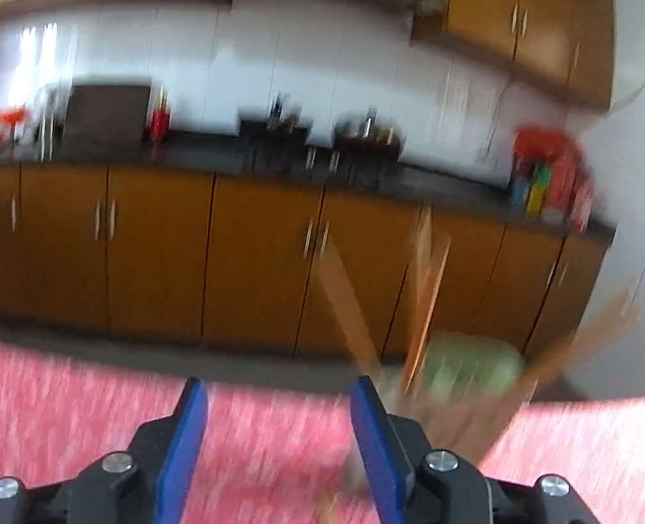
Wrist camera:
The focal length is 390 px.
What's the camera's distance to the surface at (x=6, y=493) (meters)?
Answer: About 0.05 meters.
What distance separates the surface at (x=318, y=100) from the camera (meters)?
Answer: About 1.75 meters.
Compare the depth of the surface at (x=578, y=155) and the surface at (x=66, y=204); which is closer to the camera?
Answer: The surface at (x=66, y=204).
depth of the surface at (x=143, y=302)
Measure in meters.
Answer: About 1.36 meters.
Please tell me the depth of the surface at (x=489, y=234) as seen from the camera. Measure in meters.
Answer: About 1.51 meters.
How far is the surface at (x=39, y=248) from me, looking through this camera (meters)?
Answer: About 1.20 meters.
